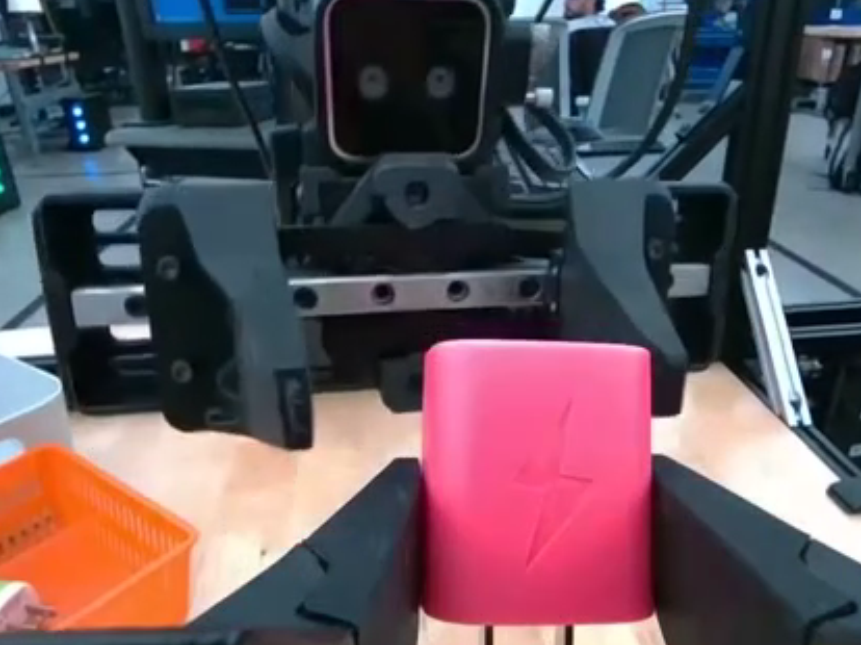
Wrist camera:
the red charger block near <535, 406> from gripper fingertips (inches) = 0.8
